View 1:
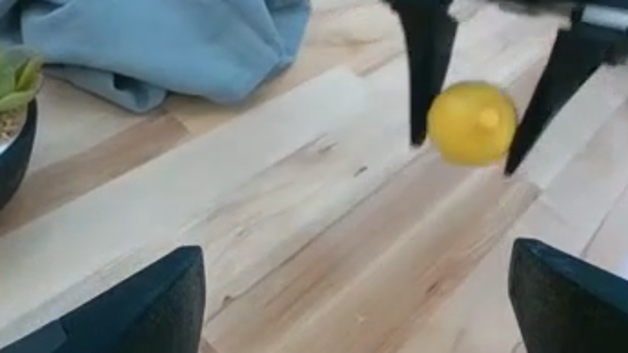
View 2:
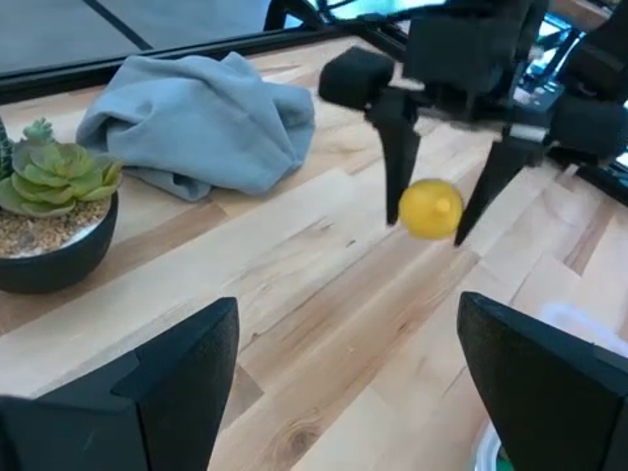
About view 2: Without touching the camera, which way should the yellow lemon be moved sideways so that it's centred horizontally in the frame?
Left
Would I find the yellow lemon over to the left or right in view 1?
Right
